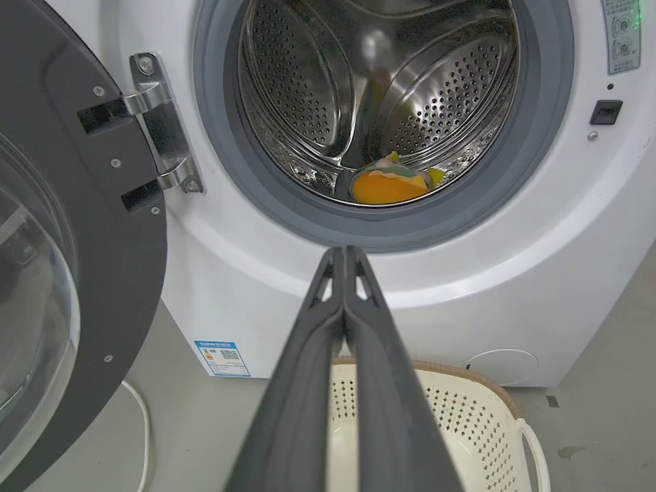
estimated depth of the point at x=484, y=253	0.390 metres
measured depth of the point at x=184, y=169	0.355 metres
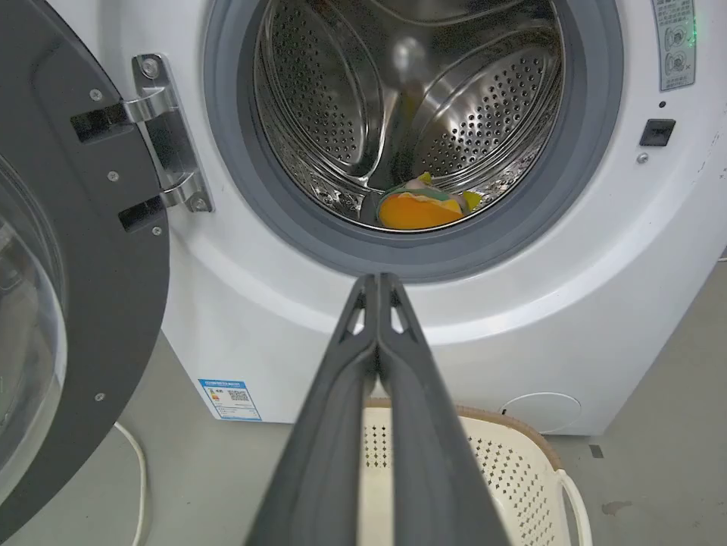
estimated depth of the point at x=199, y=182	0.356 metres
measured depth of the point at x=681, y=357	0.661 metres
